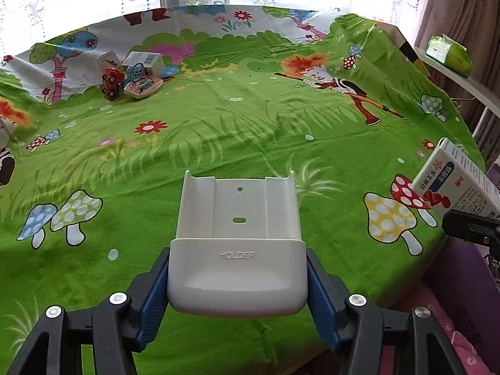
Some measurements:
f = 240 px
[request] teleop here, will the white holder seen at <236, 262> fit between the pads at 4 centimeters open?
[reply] nope
